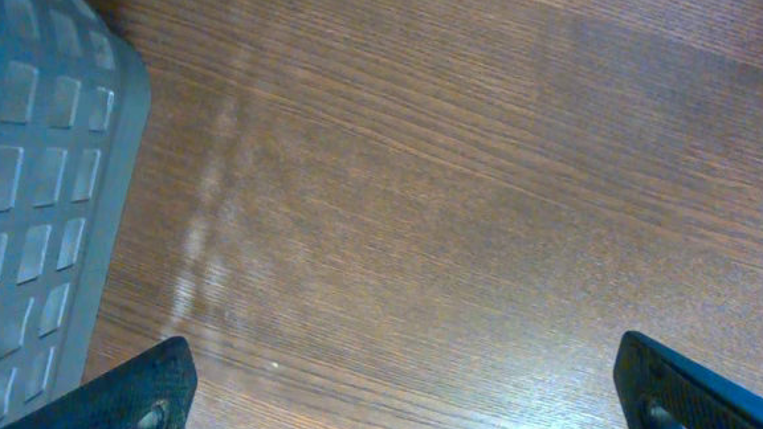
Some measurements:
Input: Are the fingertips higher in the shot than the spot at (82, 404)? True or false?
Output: true
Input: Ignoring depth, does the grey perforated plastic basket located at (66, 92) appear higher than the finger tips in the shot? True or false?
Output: true
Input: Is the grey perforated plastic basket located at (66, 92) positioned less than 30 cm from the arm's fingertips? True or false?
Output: true
